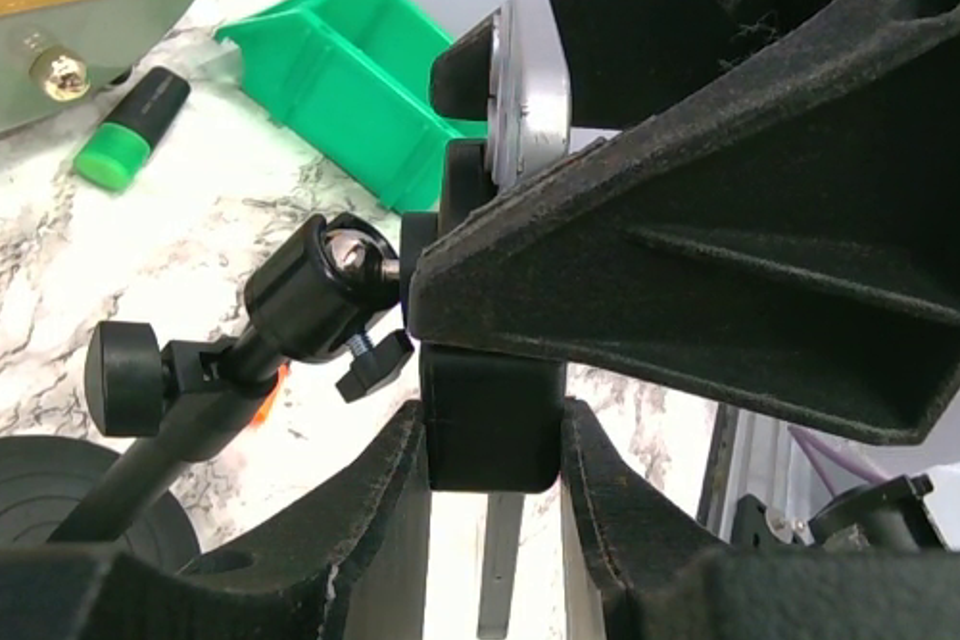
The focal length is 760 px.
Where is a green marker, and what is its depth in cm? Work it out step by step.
Pixel: (131, 131)
Edges: (113, 112), (155, 145)
Size in pixels = √((155 − 113)² + (145 − 112)²) = 53 px
Real size ≈ 2.7 cm
Depth = focal length × real size / size in pixels = 760 × 2.7 / 53 = 38.7 cm
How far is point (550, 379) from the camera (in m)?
0.13
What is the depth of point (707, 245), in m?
0.10
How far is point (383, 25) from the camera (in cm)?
55.4
